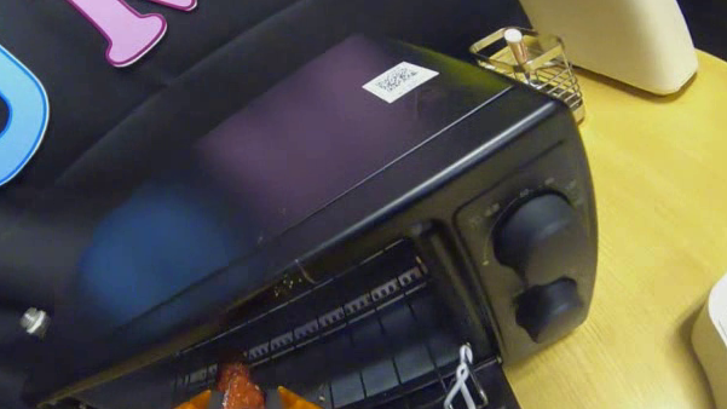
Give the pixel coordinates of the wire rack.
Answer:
[350, 339]

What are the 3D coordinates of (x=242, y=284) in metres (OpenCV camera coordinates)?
(-0.044, 0.034, 0.138)

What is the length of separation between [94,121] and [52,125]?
0.078 metres

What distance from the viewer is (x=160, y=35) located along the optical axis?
0.497 meters

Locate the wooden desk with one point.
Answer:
(640, 363)

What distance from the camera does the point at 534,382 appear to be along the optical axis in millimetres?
224

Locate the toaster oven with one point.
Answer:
[301, 180]

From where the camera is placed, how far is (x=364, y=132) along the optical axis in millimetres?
178

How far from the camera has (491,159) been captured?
128mm

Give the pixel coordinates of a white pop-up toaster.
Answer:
(604, 18)

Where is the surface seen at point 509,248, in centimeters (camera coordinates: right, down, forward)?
(5.8, 1.8, 14.6)

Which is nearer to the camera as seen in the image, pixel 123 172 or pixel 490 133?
pixel 490 133

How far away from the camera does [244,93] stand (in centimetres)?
59.3

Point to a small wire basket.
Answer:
(530, 65)

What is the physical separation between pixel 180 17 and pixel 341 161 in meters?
0.515

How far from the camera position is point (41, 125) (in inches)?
18.82

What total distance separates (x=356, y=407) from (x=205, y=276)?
6.83 inches

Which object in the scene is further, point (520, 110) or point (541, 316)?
point (541, 316)

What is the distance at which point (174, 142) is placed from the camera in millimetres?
588

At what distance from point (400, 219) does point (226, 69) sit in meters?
0.543

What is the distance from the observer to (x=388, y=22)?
0.615 meters

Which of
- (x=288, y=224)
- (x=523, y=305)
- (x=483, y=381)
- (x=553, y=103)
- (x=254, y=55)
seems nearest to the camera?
(x=553, y=103)
